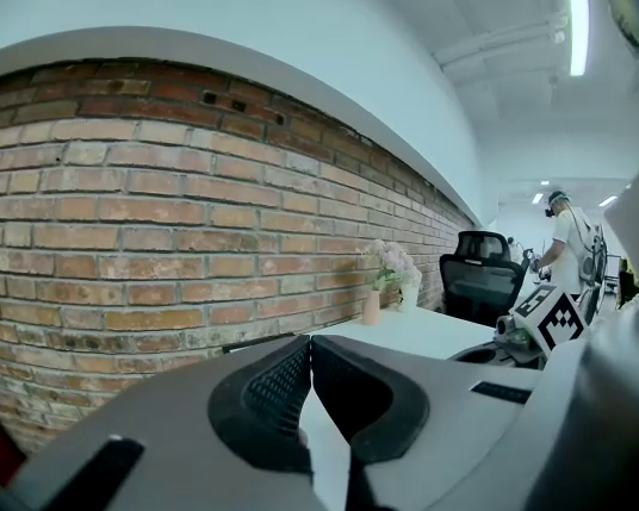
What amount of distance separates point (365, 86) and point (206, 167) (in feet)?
1.628

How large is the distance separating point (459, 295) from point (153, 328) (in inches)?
56.23

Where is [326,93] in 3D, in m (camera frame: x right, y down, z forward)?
(0.023, -0.416, 0.364)

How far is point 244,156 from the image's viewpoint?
1.231 feet

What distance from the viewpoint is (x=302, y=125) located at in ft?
1.497

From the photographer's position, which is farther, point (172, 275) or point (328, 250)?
point (328, 250)

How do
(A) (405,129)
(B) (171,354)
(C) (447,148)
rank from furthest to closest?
(C) (447,148) → (A) (405,129) → (B) (171,354)

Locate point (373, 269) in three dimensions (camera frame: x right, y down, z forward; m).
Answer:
(0.218, 0.058, 0.709)

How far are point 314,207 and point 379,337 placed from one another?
447 mm

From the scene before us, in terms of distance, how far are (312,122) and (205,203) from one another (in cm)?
40.2

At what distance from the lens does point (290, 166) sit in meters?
0.451

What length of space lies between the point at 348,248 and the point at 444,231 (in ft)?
3.539

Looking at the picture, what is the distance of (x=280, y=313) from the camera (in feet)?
1.565

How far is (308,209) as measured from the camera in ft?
1.637

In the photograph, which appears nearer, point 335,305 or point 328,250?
point 328,250

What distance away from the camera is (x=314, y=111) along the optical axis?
0.471 meters

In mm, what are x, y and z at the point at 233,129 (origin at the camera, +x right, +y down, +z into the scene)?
(-204, -304, 346)

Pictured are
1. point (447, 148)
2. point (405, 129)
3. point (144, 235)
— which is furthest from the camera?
point (447, 148)

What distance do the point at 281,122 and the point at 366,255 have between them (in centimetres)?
46.8

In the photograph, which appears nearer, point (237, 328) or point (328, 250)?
point (237, 328)

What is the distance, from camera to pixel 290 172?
0.453 metres

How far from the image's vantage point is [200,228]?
338 millimetres

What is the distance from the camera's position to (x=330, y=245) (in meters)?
0.562
